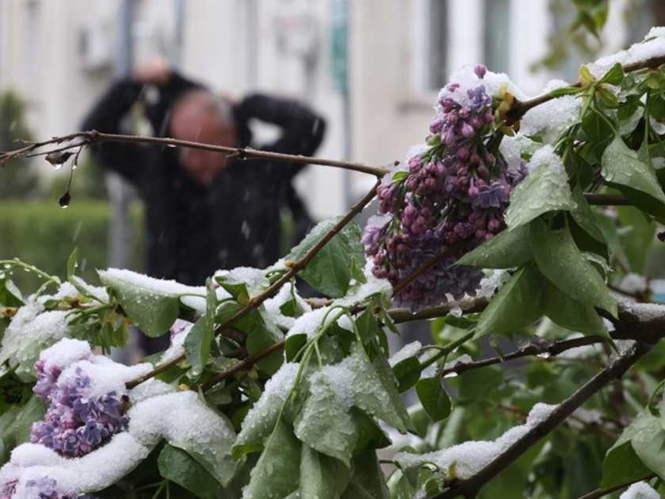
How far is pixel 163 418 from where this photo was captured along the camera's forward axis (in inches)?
43.0

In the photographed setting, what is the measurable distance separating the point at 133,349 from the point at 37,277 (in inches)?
237

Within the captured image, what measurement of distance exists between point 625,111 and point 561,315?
21 centimetres

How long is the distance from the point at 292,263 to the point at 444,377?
189 millimetres

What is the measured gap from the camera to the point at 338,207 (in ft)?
48.8

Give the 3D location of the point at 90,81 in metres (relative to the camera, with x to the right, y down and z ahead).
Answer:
(-4.07, -2.82, 23.26)

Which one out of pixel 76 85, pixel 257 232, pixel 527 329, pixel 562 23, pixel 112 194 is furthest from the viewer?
pixel 76 85

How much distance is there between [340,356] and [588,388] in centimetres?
28

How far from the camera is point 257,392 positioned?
1140 millimetres

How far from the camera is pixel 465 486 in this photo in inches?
48.2

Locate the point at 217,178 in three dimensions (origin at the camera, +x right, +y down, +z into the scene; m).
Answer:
(-0.42, -0.26, 5.00)

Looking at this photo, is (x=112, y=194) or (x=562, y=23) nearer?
(x=112, y=194)

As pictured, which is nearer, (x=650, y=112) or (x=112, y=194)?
(x=650, y=112)

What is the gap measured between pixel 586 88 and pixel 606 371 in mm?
298

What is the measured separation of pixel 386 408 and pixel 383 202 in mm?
177

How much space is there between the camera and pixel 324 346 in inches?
42.5

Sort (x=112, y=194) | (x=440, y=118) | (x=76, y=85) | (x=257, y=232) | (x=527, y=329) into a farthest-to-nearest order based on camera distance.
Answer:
(x=76, y=85)
(x=112, y=194)
(x=257, y=232)
(x=527, y=329)
(x=440, y=118)

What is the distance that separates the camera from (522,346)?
1312 mm

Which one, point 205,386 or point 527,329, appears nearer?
point 205,386

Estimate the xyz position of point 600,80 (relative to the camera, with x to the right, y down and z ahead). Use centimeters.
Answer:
(20, -13, 105)

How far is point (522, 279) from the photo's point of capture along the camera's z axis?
0.99 meters

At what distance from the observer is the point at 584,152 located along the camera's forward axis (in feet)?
3.54

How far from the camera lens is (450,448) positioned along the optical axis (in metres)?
1.30
